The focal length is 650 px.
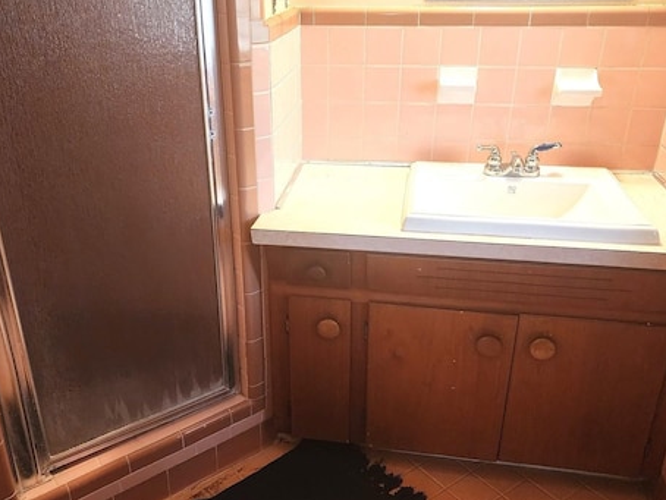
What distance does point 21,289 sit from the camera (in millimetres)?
1384

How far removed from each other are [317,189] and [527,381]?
758mm

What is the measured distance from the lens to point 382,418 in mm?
1828

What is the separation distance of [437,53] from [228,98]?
26.6 inches

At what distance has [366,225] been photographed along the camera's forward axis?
1609mm

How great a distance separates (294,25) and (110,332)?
3.11 feet

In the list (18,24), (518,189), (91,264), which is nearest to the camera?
(18,24)

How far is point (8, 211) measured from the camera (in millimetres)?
1308

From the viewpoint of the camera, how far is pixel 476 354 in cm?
168

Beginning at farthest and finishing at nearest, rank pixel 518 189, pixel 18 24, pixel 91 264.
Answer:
pixel 518 189 → pixel 91 264 → pixel 18 24

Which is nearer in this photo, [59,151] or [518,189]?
[59,151]

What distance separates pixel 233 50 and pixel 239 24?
0.06 metres

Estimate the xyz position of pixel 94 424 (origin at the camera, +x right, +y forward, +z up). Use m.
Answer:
(-0.61, 1.64, -0.44)

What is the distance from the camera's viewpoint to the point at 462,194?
1821mm

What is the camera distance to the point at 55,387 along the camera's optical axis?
1.53 meters

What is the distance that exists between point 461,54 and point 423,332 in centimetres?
79

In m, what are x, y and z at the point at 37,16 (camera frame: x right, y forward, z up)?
(-0.56, 1.22, 0.44)

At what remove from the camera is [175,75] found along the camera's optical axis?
4.63 ft

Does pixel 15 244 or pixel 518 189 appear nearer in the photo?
pixel 15 244

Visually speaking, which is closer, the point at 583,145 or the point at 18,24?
the point at 18,24

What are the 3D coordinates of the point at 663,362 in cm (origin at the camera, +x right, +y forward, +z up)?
(80, 160, -28)

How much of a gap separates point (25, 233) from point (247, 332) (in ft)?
2.07

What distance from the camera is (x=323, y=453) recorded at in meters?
1.94
